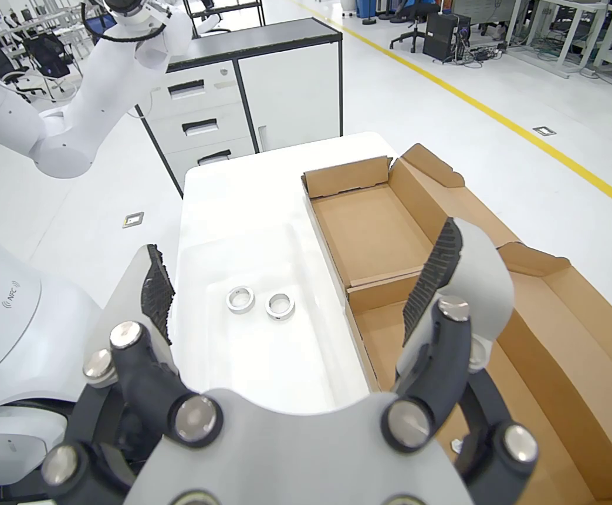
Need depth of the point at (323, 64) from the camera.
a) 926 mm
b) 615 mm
a
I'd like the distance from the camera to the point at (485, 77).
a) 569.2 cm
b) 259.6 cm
b
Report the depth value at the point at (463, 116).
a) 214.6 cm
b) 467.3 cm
a
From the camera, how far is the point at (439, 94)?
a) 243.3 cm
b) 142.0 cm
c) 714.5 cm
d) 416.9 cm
a
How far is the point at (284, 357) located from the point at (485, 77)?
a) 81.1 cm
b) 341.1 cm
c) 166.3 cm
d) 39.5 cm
b
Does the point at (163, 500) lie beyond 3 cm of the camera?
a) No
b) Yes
b
